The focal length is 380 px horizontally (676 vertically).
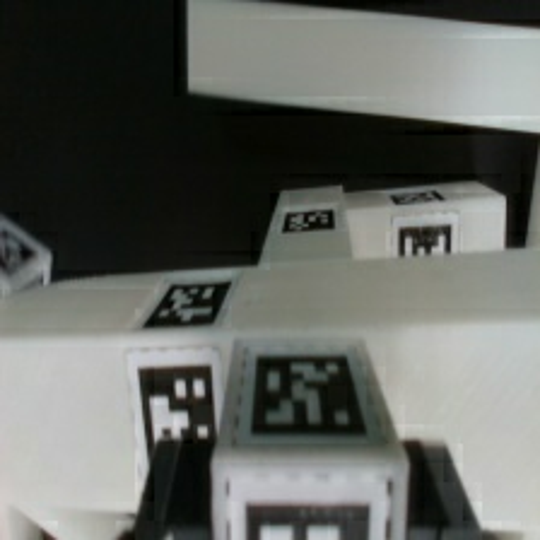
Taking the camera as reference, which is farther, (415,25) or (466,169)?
(466,169)

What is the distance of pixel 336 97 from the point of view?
0.150m

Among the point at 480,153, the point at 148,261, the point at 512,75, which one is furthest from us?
the point at 148,261

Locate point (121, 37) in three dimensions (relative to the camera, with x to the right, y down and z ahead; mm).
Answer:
(-74, -63, 187)

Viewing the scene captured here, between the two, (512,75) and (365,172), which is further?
(365,172)

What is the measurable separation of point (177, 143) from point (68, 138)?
0.191ft

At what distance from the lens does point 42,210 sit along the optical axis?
0.207m

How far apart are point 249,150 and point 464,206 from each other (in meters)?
0.096

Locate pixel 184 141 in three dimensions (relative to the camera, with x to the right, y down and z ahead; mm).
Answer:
(-45, -35, 191)

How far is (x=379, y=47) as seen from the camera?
0.145 metres

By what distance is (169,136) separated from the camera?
0.192m

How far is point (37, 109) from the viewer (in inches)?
7.80

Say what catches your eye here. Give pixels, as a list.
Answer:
- long white tagged bar (266, 302)
- small chunky white plastic block (302, 411)

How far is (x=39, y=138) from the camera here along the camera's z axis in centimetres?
20.0

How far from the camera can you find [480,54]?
0.141m

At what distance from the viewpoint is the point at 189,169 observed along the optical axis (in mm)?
193

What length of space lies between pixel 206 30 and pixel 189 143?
0.046 meters

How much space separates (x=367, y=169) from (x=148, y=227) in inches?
4.48
